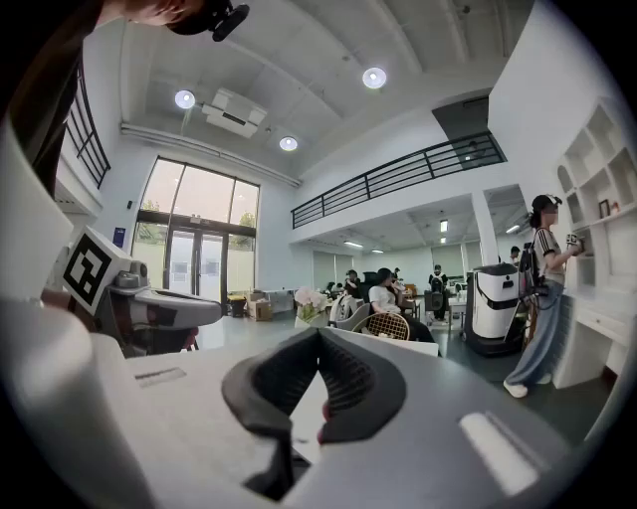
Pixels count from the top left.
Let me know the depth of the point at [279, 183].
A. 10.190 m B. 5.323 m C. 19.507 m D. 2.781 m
B
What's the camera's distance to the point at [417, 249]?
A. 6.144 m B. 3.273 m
A
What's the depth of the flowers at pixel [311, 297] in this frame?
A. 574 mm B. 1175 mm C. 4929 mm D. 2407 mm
A
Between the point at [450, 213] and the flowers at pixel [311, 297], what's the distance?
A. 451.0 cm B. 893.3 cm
A
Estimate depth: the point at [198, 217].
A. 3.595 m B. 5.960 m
A
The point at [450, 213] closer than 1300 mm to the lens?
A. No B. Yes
A
